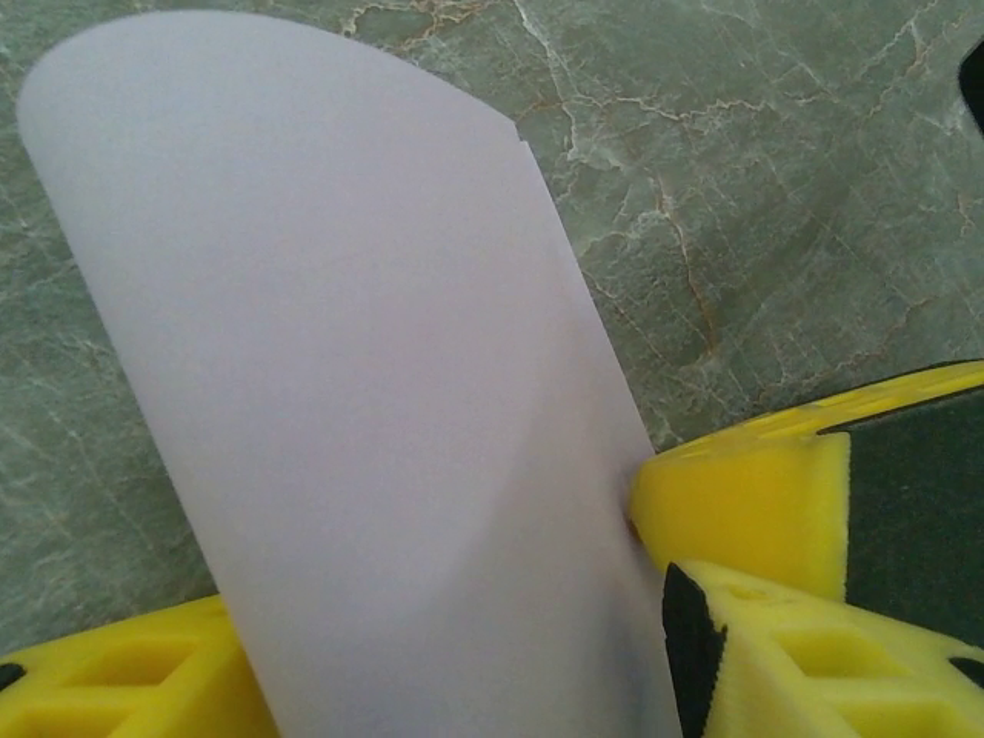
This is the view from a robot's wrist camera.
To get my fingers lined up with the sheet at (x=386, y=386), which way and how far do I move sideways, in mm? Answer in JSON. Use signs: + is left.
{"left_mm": 12}
